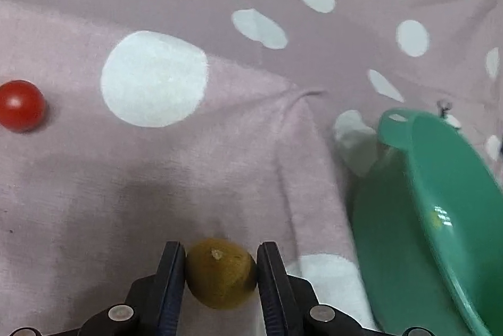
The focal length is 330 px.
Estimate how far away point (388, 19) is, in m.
0.478
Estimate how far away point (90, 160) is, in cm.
16.6
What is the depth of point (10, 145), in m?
0.148
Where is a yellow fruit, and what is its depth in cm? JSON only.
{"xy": [221, 280], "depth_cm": 11.0}
